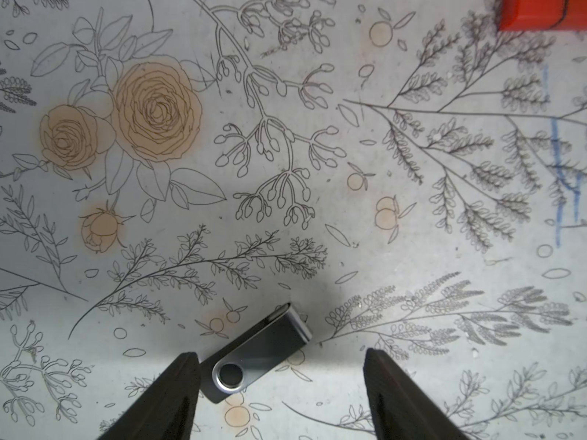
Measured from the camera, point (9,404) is 116 mm away.
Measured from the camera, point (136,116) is 101 mm away.
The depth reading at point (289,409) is 119 mm.
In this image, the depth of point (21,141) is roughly 101 mm.
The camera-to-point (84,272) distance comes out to 109 mm.
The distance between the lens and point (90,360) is 115 mm.
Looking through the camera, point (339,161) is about 106 mm away.
